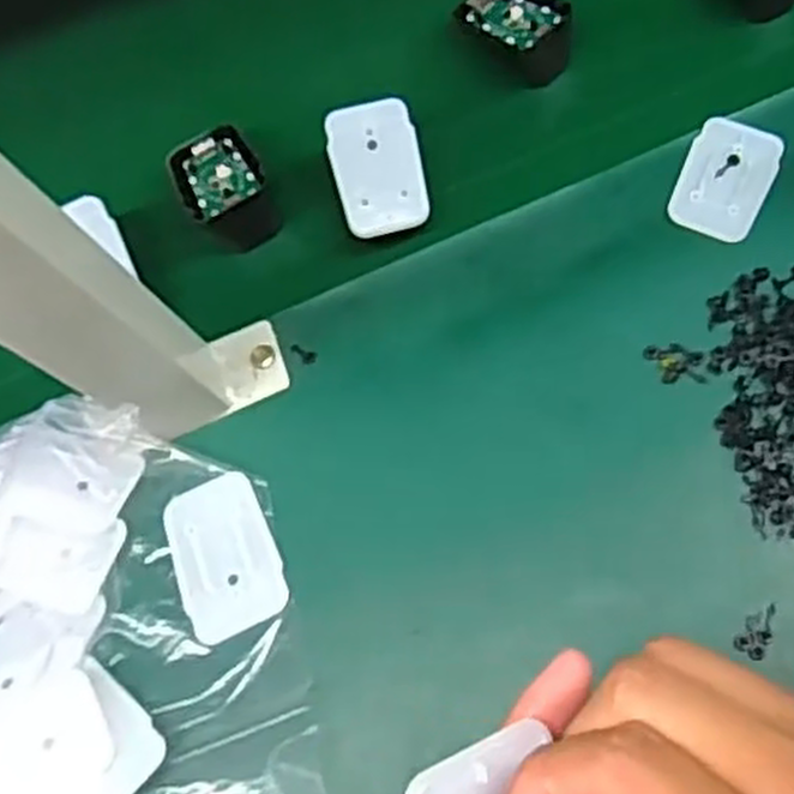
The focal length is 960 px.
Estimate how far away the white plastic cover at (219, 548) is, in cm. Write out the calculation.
Edge pixels: (194, 487), (249, 629)
Real span ≈ 6.9 cm
Span in the image = sqrt((249 - 194)^2 + (629 - 487)^2) = 152 px
Depth = focal length * real span / span in the image = 960 * 6.9 / 152 = 43.6 cm
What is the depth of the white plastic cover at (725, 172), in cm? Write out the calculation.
Edge pixels: (747, 124), (703, 235)
Real span ≈ 6.2 cm
Span in the image = sqrt((747 - 703)^2 + (235 - 124)^2) = 119 px
Depth = focal length * real span / span in the image = 960 * 6.2 / 119 = 50.0 cm
